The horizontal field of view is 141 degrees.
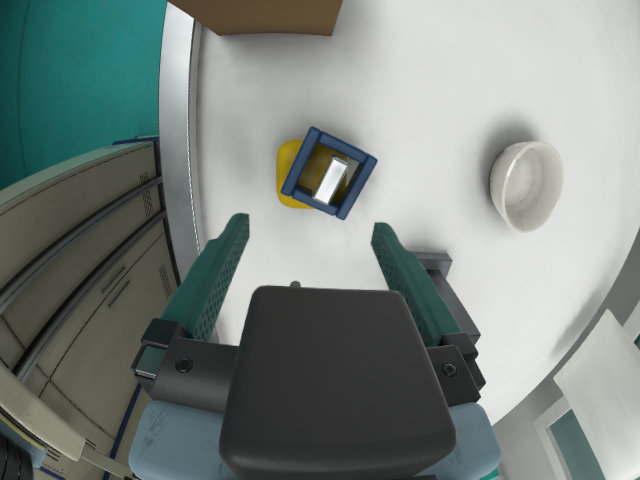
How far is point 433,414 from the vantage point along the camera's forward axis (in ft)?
0.089

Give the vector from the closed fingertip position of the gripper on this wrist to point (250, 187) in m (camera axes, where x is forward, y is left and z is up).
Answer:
(0.044, 0.054, 0.037)

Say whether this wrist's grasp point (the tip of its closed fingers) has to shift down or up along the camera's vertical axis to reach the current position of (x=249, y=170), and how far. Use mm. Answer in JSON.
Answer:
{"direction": "up", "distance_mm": 50}

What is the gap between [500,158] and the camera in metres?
0.186

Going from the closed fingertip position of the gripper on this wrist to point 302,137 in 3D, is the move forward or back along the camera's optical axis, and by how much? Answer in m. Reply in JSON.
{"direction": "forward", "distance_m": 0.026}

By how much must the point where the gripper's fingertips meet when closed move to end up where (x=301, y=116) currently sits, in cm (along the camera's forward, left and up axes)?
(1.8, 0.9, 8.9)

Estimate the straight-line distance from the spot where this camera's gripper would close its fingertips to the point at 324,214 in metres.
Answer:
0.061

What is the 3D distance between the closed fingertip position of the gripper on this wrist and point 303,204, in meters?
0.033

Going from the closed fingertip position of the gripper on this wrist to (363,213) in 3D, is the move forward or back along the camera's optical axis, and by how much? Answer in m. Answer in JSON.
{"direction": "forward", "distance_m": 0.059}

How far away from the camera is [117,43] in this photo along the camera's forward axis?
688mm

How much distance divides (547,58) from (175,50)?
34.9cm

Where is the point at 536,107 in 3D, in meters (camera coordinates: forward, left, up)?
(0.174, -0.220, 0.135)

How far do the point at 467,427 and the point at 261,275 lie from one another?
0.234 meters

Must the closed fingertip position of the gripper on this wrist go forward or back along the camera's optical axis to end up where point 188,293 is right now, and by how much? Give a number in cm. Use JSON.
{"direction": "back", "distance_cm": 8.0}

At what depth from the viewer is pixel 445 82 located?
6.75 inches

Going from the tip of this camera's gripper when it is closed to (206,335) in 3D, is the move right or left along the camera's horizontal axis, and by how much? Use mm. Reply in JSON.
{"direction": "left", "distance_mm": 37}

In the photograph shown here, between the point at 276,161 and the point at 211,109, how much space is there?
0.072m

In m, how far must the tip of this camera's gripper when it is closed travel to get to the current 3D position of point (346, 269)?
0.099

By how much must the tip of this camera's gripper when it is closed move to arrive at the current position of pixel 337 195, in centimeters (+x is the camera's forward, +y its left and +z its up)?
(2.3, -1.8, 2.6)

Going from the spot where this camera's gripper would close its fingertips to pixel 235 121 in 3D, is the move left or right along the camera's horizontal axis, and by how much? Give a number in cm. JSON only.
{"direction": "left", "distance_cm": 6.2}
